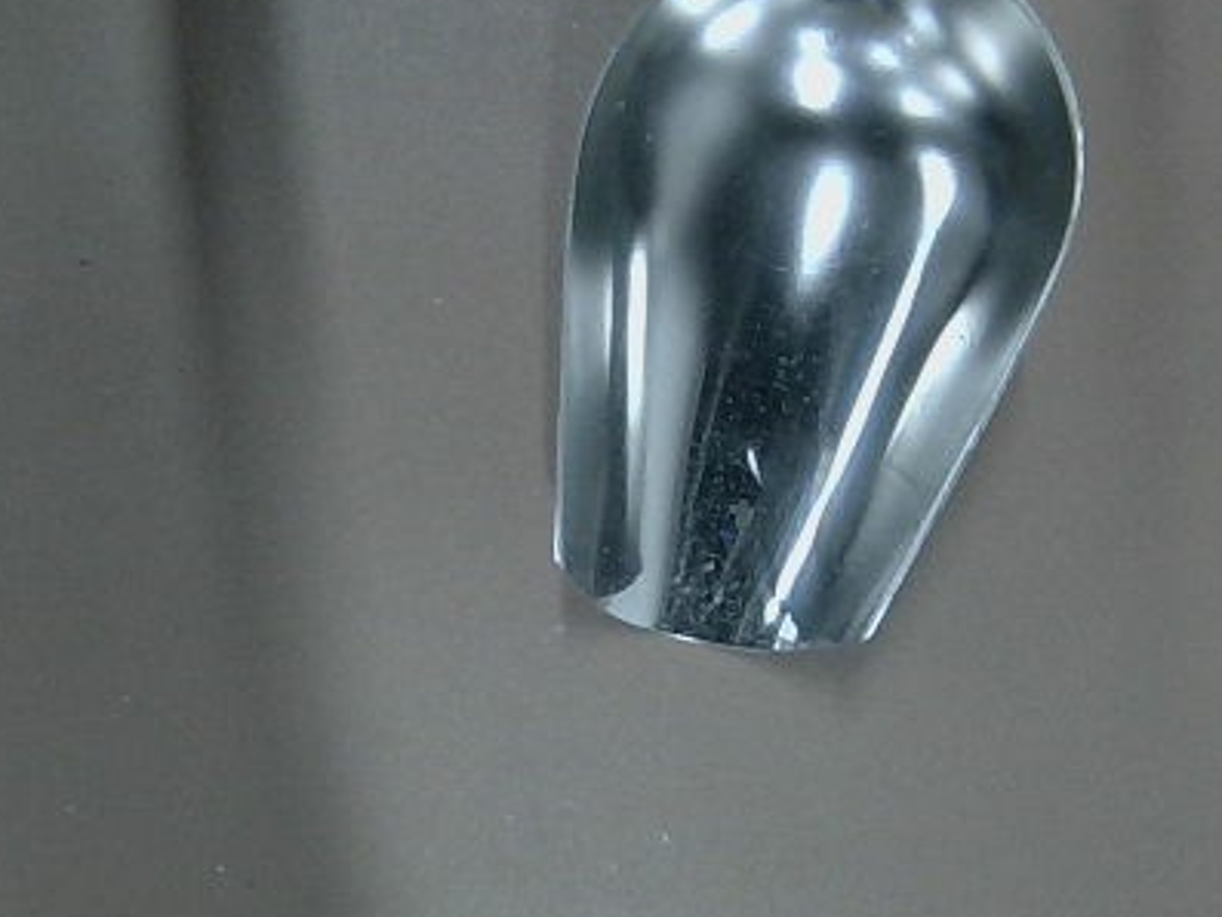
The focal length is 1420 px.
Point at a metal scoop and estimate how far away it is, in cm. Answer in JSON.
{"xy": [832, 167], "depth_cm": 28.4}
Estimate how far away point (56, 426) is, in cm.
31.2
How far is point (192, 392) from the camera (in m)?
0.312
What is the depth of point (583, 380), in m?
0.300
